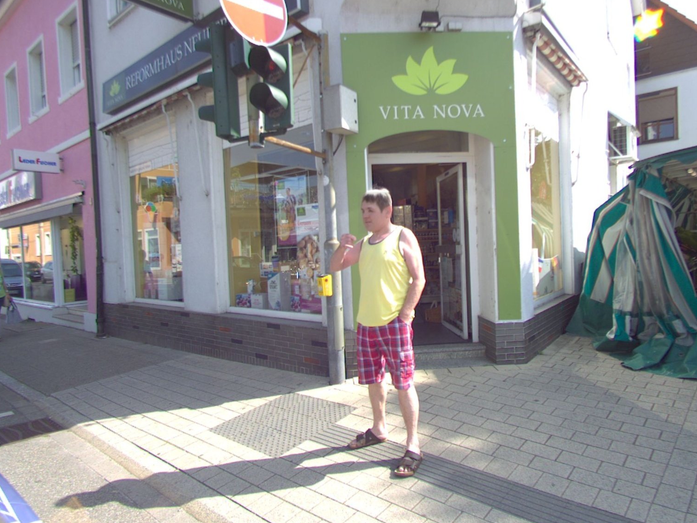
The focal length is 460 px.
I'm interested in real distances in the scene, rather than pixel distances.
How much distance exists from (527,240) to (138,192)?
676cm

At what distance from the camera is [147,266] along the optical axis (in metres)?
8.31

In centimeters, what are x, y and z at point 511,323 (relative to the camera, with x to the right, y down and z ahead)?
(168, 62, 472)

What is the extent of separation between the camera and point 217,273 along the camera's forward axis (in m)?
6.30

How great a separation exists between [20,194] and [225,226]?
27.5ft

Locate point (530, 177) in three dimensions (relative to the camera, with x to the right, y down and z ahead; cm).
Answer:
(198, -89, 494)

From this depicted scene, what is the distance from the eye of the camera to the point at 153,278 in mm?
8281

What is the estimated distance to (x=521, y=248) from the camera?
4721 millimetres

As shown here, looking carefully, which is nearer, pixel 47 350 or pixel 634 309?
pixel 634 309

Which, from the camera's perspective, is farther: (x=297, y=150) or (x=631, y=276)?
(x=631, y=276)

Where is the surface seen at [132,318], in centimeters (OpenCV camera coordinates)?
(-363, 93, 788)

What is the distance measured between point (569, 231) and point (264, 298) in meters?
4.52

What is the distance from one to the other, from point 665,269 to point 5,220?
15040 millimetres

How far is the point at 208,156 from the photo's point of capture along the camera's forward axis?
20.4ft

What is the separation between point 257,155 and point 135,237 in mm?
3152

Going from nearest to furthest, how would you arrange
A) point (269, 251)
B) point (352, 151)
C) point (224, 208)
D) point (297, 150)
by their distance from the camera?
point (297, 150) < point (352, 151) < point (224, 208) < point (269, 251)

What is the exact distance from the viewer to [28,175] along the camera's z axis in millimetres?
11008

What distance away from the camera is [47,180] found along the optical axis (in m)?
10.7

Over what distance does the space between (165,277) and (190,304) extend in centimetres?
195

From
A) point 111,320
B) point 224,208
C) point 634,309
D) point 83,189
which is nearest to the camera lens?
point 634,309

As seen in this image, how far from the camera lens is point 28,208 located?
11.8 meters

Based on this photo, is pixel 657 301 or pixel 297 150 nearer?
pixel 297 150

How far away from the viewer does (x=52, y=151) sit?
33.5 ft
